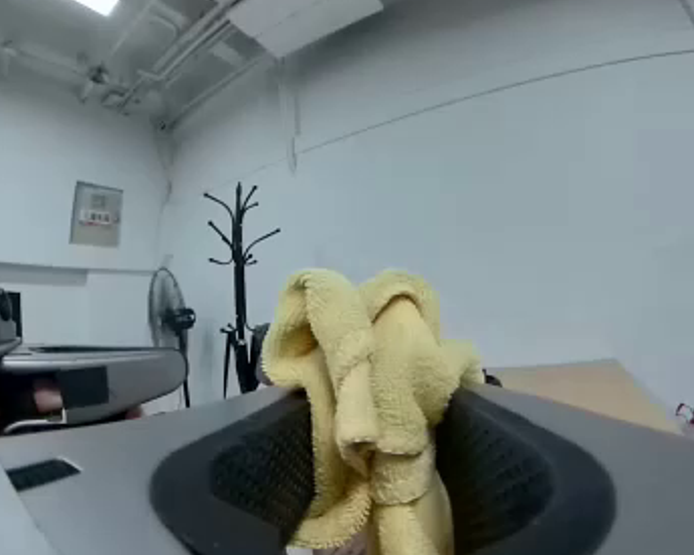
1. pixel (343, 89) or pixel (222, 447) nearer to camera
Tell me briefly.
The nearer one is pixel (222, 447).
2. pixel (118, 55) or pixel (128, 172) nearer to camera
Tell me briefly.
The nearer one is pixel (118, 55).
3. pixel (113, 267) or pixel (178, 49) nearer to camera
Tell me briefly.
The nearer one is pixel (178, 49).
